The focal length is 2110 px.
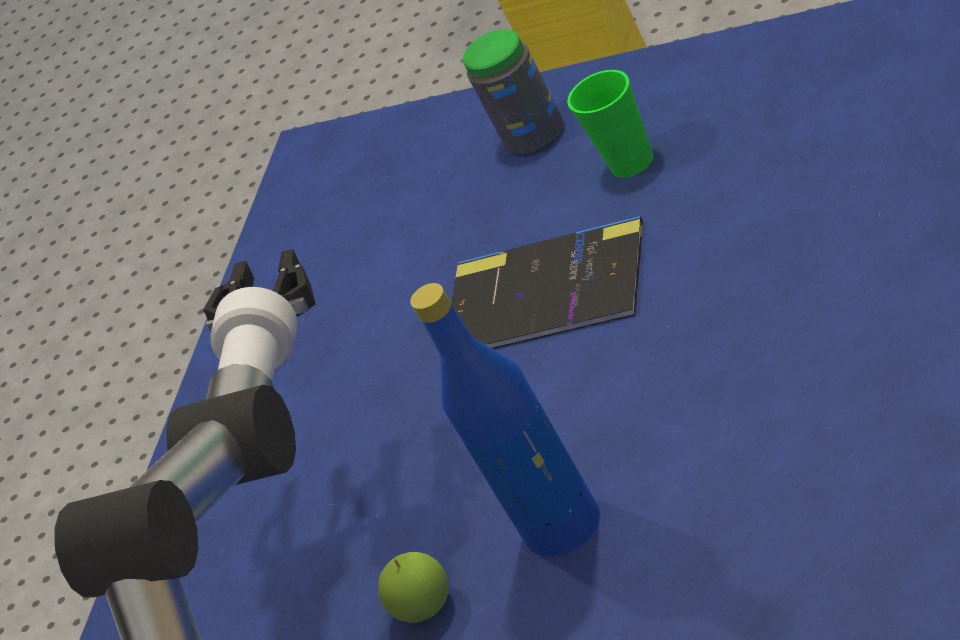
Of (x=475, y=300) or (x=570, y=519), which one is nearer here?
(x=570, y=519)

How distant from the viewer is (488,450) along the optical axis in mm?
1831

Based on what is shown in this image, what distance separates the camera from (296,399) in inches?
88.39

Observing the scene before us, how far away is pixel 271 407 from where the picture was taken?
1829 millimetres

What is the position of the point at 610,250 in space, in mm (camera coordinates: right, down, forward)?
(136, -72, 2191)

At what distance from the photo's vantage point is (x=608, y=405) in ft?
6.676

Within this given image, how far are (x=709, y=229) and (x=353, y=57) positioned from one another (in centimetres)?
244.2

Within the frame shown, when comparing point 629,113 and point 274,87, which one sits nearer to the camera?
point 629,113

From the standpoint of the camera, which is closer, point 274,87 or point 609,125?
point 609,125

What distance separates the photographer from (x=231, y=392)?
6.052ft

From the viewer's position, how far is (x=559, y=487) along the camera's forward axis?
1.874 metres

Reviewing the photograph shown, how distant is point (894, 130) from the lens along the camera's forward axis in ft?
7.071

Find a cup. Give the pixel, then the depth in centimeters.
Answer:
[612,121], 222.7 centimeters

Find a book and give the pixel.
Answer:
(551, 285)

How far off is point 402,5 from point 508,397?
2.881 m

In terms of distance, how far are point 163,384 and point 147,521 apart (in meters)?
2.322

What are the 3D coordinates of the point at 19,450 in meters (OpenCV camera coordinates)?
(-0.868, 0.246, 3.969)

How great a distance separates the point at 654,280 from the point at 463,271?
23.4 centimetres

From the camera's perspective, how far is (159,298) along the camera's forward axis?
163.18 inches
